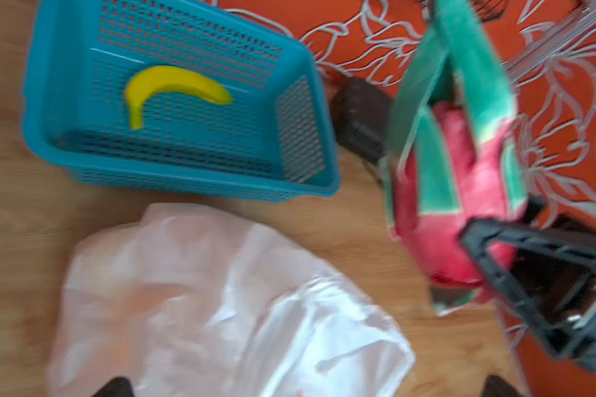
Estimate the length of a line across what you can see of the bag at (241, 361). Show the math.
Physical size: about 34.4 cm
Edge pixels: (49, 361), (415, 361)
Size in the image = 415 - 49 = 366 px
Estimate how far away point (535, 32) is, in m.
0.765
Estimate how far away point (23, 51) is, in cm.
43.3
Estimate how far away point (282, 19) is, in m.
0.631
